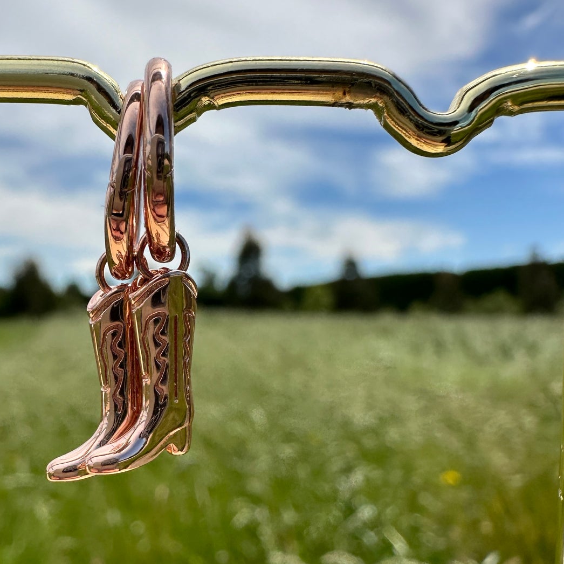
- does the camera sit more than 4 cm from pixel (x=165, y=406)
Answer yes or no.
= Yes
- Report the depth value at the huggie hoop earring at (x=158, y=159). Use centimetres. Digits only.
= 6.7
- Is the small metal ring at (x=144, y=260) out past 3 cm from the camera? Answer yes or no.
= Yes
